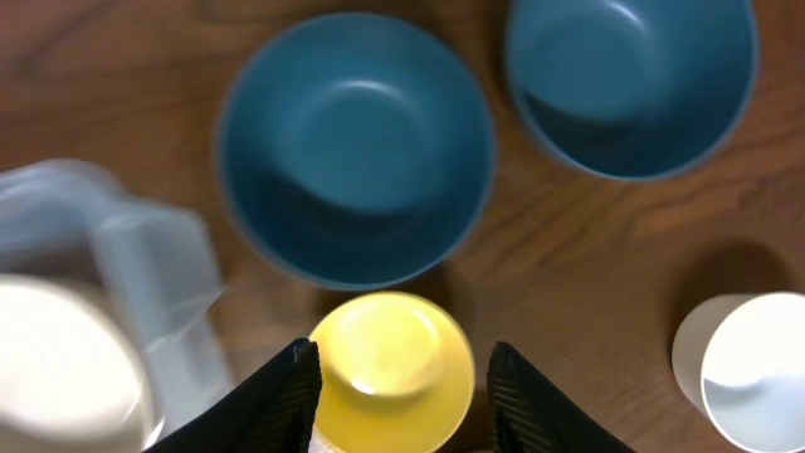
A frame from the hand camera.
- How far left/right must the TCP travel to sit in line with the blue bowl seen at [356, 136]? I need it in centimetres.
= 3.4 left
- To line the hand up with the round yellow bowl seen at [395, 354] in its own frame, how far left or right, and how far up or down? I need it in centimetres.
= 0.4 left, then 15.6 down
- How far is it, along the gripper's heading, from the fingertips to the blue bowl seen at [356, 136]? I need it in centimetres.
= 24.3
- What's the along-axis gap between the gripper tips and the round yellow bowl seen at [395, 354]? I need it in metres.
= 0.180
